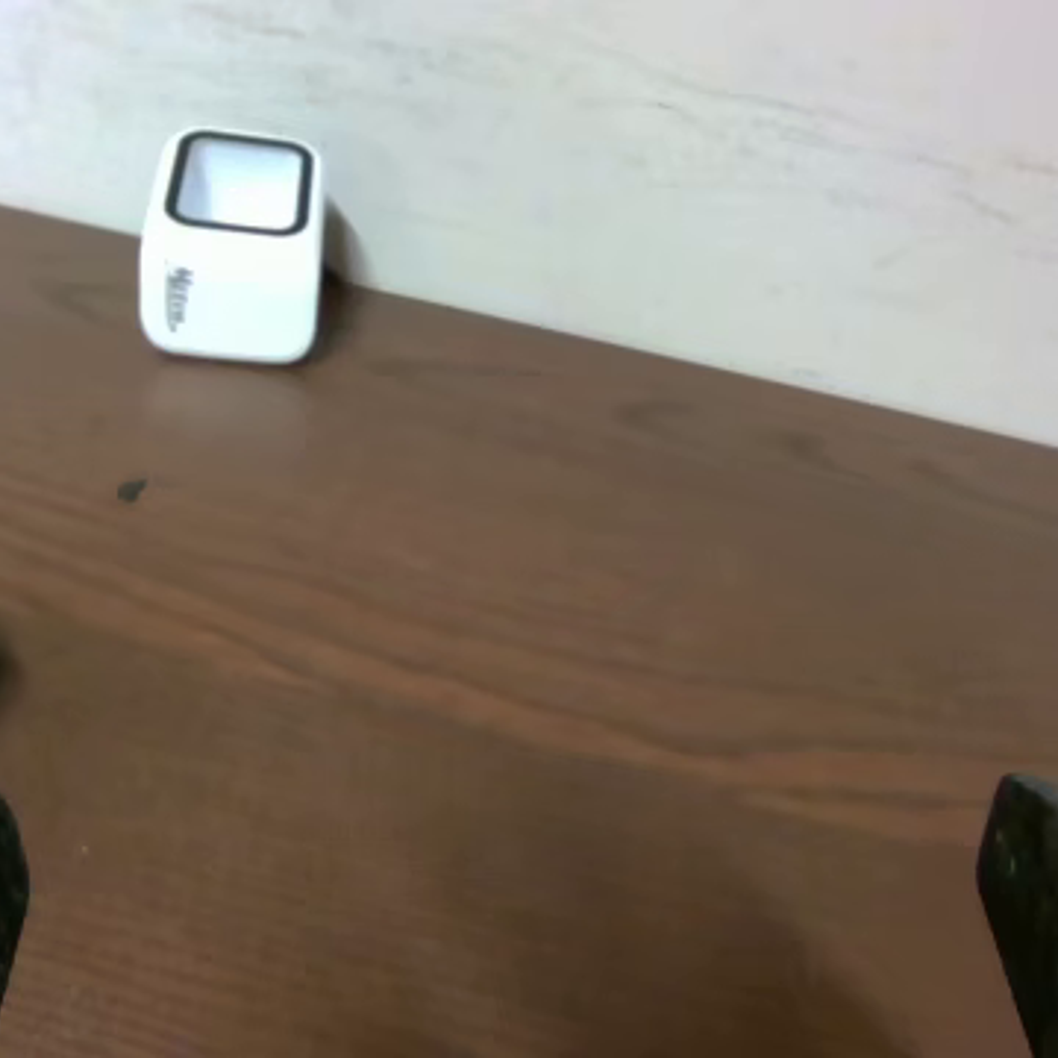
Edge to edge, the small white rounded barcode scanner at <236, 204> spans 87 mm.
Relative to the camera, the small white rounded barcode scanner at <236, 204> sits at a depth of 493 mm.
